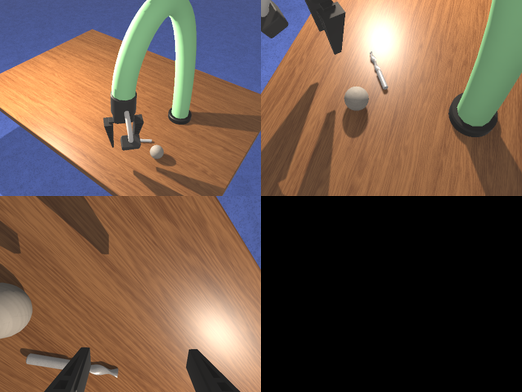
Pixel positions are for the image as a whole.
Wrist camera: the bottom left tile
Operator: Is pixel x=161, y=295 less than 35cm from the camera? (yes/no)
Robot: Yes.
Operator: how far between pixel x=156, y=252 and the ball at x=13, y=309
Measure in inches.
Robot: 4.9in.
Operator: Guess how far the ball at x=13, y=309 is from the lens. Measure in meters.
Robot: 0.141m.
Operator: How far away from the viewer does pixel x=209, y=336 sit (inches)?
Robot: 7.7in.
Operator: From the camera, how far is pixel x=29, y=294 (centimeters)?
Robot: 17.4cm.
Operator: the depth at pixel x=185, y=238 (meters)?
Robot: 0.159m.
